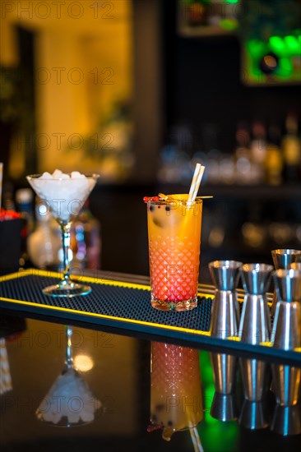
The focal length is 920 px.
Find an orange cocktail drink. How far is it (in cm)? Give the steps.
Location: (174, 251)
Opposite edges: (173, 310), (174, 195)
Span in the image = sqrt((174 - 173)^2 + (310 - 195)^2) = 115 px
True span: about 15.3 cm
Depth = focal length * true span / span in the image = 920 * 15.3 / 115 = 122.4 cm
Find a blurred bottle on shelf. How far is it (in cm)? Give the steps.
Location: (28, 220)
Opposite edges: (25, 188), (25, 267)
Span in the image = 267 - 188 = 79 px
True span: about 14.0 cm
Depth = focal length * true span / span in the image = 920 * 14.0 / 79 = 163.0 cm
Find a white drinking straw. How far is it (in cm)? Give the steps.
Location: (196, 182)
Opposite edges: (190, 201), (201, 164)
Span in the image = sqrt((201 - 190)^2 + (201 - 164)^2) = 39 px
True span: about 5.0 cm
Depth = focal length * true span / span in the image = 920 * 5.0 / 39 = 117.9 cm
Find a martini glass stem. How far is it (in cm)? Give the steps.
Location: (66, 252)
Opposite edges: (65, 224), (66, 283)
Span in the image = sqrt((66 - 65)^2 + (283 - 224)^2) = 59 px
True span: about 8.9 cm
Depth = focal length * true span / span in the image = 920 * 8.9 / 59 = 138.8 cm
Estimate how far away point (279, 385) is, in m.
1.011
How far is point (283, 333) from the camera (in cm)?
107.5
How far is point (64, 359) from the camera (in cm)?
110.4
